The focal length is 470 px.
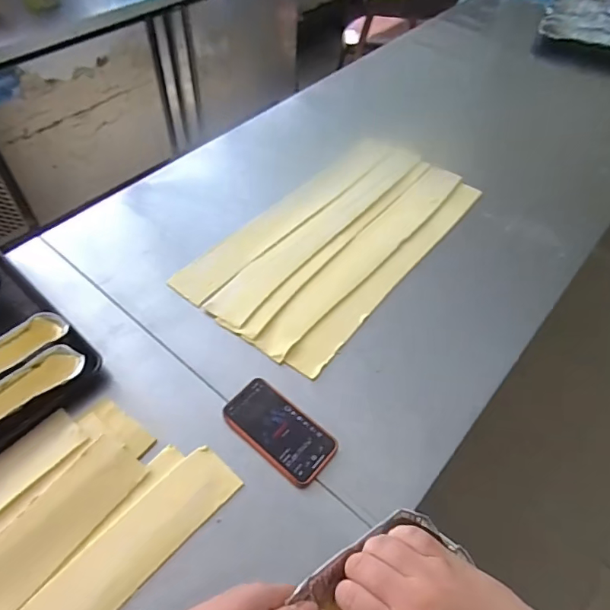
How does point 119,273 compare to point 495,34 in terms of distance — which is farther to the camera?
point 495,34

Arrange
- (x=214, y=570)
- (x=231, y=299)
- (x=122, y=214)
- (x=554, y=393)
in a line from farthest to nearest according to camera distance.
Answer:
(x=554, y=393) → (x=122, y=214) → (x=231, y=299) → (x=214, y=570)

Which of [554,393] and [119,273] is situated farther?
[554,393]

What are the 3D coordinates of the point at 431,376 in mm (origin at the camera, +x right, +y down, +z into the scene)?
(196, 110, 729)

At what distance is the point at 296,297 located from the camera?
824 mm

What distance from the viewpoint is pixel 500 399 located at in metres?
2.497

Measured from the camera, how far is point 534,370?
7.958 feet

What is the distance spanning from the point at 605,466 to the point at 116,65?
2.607 metres

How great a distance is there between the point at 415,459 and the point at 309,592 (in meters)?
0.330

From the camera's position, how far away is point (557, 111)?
50.08 inches

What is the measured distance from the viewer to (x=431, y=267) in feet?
2.843

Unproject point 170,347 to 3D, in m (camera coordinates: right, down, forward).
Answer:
(-0.216, 0.068, 0.755)

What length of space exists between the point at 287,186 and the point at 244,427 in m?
0.589

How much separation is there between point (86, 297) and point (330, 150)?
70.3 cm

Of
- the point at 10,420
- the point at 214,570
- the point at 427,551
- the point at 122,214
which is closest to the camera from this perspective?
the point at 427,551

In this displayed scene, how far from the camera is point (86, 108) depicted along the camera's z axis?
1.803 metres

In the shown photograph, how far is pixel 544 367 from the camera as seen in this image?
7.809 feet

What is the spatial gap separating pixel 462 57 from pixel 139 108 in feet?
4.184

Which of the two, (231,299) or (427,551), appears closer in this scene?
(427,551)

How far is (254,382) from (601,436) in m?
2.030

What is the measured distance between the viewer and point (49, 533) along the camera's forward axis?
22.44 inches

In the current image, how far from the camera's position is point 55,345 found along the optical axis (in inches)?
28.05

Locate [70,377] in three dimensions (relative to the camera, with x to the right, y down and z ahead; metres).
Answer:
(-0.344, 0.107, 0.687)
